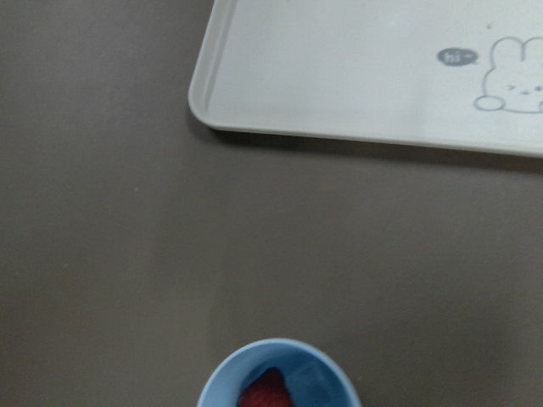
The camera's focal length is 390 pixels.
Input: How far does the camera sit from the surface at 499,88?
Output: 28 cm
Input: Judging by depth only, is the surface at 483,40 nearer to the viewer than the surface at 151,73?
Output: yep
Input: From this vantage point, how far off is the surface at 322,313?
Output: 26 cm
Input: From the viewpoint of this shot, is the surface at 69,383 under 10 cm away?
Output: nope
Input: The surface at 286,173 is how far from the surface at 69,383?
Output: 22 cm
